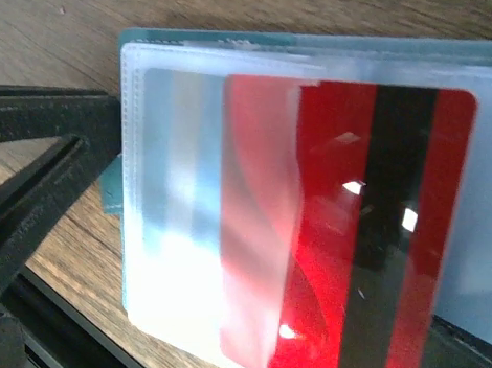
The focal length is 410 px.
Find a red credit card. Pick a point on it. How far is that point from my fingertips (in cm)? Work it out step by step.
Where the fingertips would meet: pixel (213, 338), depth: about 9.5 cm
Red credit card: pixel (341, 170), depth: about 8.8 cm
Ahead = object depth - fingertip depth = 8.8 - 9.5 = -0.7 cm
Right of the fingertips: about 2.8 cm
Down from the fingertips: about -3.9 cm
Straight-line distance = sqrt(ahead^2 + right^2 + down^2) = sqrt((-0.7)^2 + 2.8^2 + (-3.9)^2) = 4.9 cm
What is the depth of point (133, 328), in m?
0.172
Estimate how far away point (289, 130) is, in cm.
9.3
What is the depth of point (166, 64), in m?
0.107
